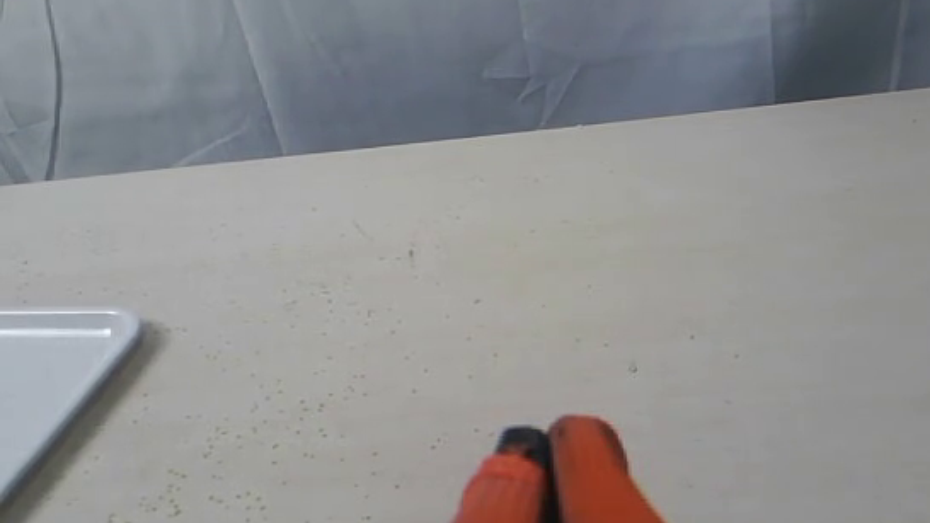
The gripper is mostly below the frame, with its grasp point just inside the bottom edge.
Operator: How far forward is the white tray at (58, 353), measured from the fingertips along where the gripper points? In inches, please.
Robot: Approx. 11.6 inches.
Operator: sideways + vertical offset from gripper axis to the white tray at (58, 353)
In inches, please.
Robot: 9.8 inches left / 4.8 inches down.
